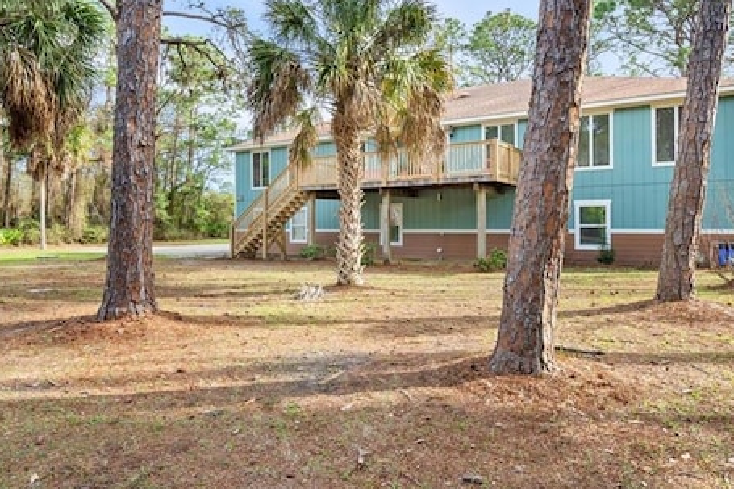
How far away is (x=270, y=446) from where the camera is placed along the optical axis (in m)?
3.17

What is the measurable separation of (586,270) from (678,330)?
24.8 feet

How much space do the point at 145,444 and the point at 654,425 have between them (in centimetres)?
323

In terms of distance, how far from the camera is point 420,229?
18028 millimetres

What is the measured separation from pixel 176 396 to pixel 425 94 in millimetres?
7226

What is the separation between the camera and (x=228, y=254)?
66.4ft

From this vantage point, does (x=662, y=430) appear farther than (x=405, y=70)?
No

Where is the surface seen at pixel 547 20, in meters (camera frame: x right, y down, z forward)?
(1.35, -1.69, 3.85)

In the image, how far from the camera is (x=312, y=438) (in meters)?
3.28

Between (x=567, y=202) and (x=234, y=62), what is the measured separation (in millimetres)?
10461

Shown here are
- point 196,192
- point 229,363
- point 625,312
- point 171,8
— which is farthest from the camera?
point 196,192

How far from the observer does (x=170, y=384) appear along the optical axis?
4289mm

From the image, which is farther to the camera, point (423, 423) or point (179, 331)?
point (179, 331)

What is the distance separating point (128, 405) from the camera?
3845mm

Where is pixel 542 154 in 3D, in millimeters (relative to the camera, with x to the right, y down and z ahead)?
(1310, -681, 3868)

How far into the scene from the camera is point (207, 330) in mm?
6220

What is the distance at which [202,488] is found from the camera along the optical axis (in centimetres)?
272

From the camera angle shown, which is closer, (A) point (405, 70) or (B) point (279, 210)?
(A) point (405, 70)

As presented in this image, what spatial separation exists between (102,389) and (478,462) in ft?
9.97

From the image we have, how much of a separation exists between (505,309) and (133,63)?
4.93 metres

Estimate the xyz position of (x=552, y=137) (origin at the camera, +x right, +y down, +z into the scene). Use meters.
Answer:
(1.37, -0.80, 3.84)

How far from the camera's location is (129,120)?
19.1 feet

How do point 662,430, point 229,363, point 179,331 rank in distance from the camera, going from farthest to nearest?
point 179,331 > point 229,363 > point 662,430
